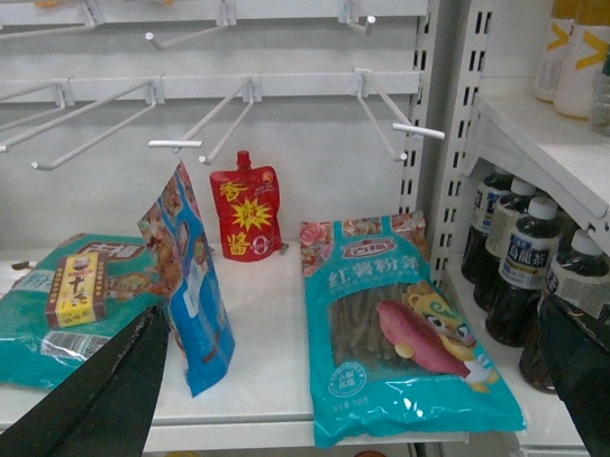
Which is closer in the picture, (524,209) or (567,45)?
(567,45)

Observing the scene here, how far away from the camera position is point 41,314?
1.678ft

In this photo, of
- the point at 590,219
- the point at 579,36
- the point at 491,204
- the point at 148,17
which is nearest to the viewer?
the point at 590,219

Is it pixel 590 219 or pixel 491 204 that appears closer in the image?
pixel 590 219

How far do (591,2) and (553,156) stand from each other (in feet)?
0.635

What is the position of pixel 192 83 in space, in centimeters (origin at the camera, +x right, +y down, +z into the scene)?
(-14.9, -19.2, 59.7)

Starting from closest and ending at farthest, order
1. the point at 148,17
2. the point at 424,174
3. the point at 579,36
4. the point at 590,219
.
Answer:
1. the point at 590,219
2. the point at 579,36
3. the point at 148,17
4. the point at 424,174

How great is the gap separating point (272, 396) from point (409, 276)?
0.747 feet

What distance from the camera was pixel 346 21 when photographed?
1.842ft

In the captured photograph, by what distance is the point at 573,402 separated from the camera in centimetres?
9.0

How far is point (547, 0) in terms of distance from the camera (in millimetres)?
580

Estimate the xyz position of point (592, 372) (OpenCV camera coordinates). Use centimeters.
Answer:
(5.4, 2.7, 8.4)

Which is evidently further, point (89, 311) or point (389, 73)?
point (389, 73)

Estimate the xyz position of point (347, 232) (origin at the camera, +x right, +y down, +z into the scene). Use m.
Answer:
(0.066, 0.007, 0.715)

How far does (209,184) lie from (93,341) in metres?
0.295

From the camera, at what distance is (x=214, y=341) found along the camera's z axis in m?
0.484

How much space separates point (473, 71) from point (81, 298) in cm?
58.4

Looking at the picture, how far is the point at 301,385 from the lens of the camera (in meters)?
0.496

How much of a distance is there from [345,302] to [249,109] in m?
0.301

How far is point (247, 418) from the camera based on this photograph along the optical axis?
46.6 cm

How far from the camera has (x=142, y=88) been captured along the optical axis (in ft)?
1.946

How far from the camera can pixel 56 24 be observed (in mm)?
562

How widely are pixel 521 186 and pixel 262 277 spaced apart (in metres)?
0.380
